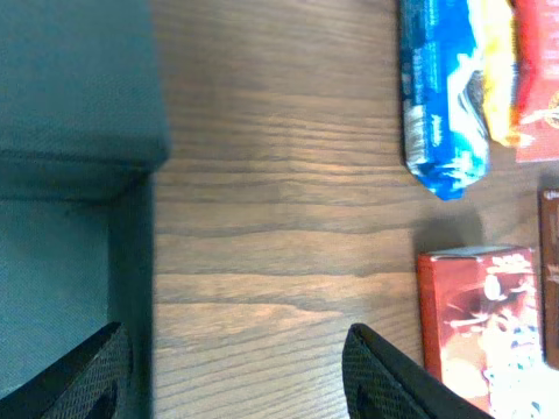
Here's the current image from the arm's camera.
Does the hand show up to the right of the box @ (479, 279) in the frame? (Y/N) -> N
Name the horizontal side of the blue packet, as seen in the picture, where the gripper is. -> Left
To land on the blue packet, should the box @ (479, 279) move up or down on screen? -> Up
